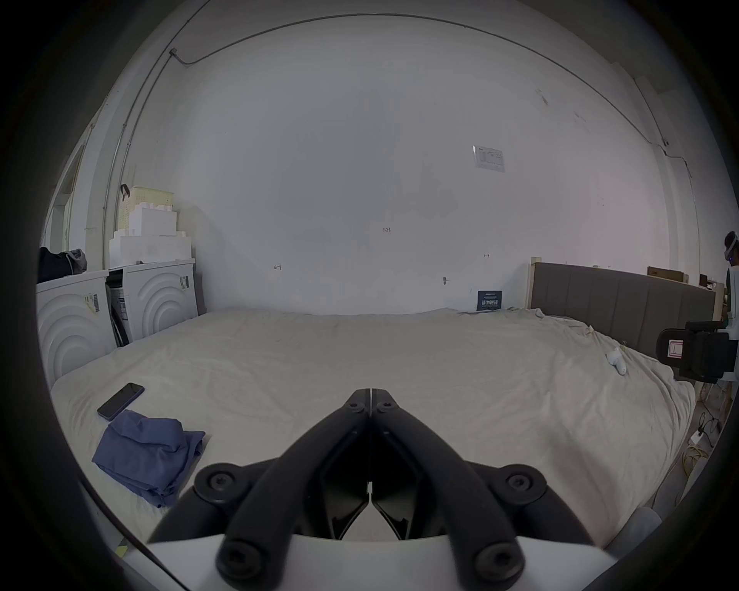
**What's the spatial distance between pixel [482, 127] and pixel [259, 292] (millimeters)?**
1796 millimeters

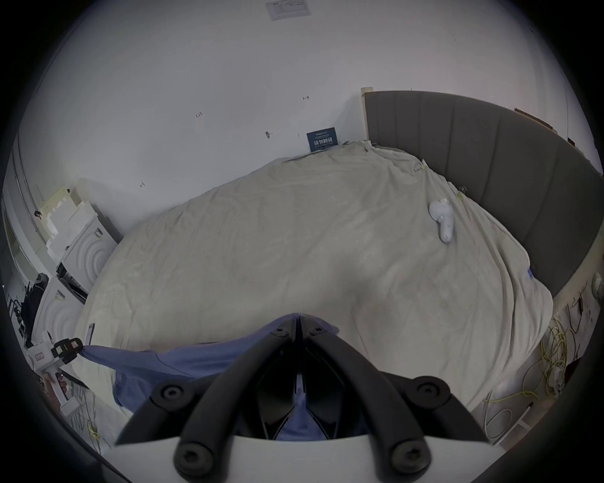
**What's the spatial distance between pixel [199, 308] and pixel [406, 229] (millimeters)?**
520 millimeters

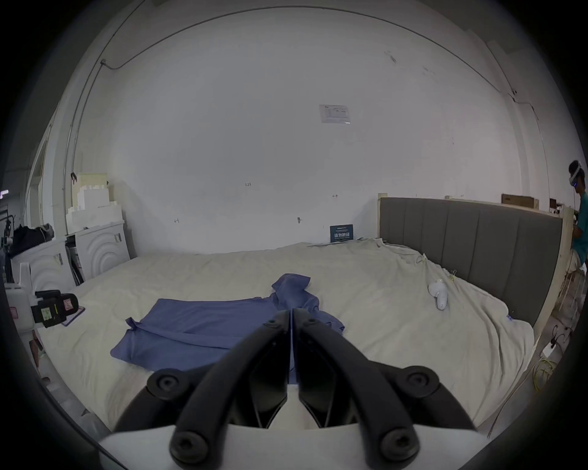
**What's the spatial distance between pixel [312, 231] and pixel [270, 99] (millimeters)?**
1045 millimeters

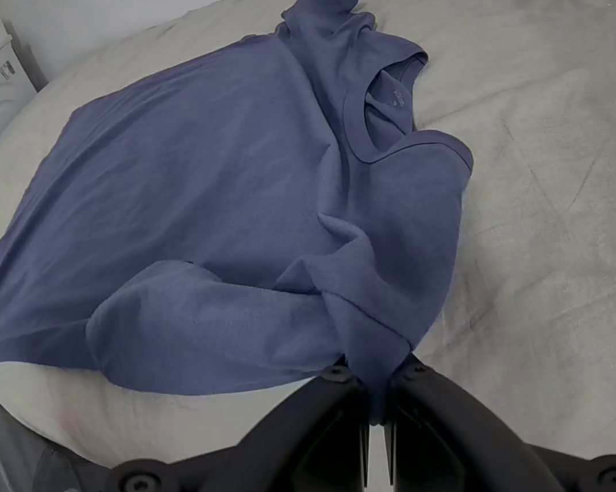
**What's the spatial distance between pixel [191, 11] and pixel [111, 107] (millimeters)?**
679 millimeters

